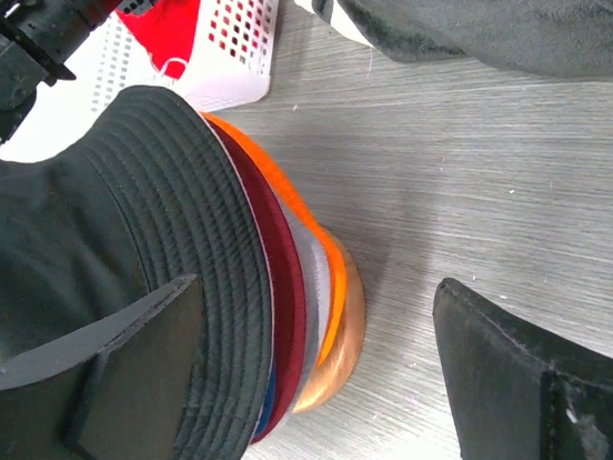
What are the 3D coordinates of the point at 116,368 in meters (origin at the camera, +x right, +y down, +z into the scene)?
(-0.035, 0.026, 0.091)

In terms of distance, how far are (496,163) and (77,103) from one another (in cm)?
55.3

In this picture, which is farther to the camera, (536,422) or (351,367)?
(351,367)

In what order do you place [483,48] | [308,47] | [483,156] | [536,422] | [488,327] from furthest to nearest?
[308,47]
[483,156]
[483,48]
[488,327]
[536,422]

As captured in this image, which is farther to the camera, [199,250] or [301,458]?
[301,458]

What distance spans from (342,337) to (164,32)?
44.5 cm

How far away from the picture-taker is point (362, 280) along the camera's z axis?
1.168ft

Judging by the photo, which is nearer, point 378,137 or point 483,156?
point 483,156

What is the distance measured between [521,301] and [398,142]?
5.60 inches

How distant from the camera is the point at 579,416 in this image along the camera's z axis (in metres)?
0.064

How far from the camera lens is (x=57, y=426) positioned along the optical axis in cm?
7.1

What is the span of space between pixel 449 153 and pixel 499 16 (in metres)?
0.113

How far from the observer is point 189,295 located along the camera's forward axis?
0.138 meters

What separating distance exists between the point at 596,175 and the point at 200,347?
0.748 ft

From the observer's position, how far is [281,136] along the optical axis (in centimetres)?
44.0

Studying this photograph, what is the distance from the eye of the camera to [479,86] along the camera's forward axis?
0.313m

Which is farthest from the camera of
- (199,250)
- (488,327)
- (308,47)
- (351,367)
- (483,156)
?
(308,47)

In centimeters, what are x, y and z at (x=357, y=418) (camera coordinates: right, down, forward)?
(3.7, 13.5, 34.3)

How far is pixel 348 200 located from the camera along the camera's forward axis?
1.232 ft

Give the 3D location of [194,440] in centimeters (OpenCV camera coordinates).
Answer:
(-5.6, 10.7, 24.5)

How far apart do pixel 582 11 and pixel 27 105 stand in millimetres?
431

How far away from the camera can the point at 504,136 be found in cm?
29.6

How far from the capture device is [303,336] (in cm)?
25.4
